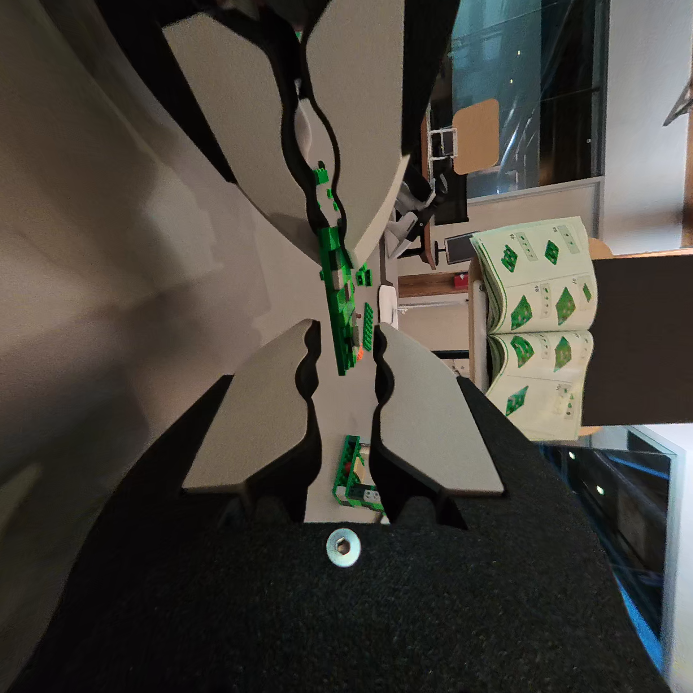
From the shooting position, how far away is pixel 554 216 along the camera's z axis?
3339 mm

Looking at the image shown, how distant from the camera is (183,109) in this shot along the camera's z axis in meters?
0.091

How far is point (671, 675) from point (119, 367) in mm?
4303

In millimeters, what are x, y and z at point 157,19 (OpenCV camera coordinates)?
(-49, -85, 76)

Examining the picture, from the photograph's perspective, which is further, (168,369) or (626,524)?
(626,524)

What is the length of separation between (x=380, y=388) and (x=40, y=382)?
103 millimetres

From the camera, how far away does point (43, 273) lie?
86 mm

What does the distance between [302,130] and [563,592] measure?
0.164m

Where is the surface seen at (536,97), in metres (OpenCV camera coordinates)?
(2.214, -2.898, 3.381)

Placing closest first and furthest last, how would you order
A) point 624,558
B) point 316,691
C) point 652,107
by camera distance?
point 316,691
point 652,107
point 624,558

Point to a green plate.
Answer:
[368, 326]

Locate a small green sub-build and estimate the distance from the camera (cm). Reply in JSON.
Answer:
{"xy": [354, 476], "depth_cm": 29.9}

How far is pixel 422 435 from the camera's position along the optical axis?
7.4 cm

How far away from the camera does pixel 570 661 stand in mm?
38

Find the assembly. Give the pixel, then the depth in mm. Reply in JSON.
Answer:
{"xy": [339, 300], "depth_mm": 123}

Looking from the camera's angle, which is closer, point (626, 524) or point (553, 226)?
point (553, 226)

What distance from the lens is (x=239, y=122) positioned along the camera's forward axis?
0.302ft

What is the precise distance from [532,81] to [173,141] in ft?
16.220

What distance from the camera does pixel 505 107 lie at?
3.501m

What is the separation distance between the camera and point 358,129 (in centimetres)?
9.1
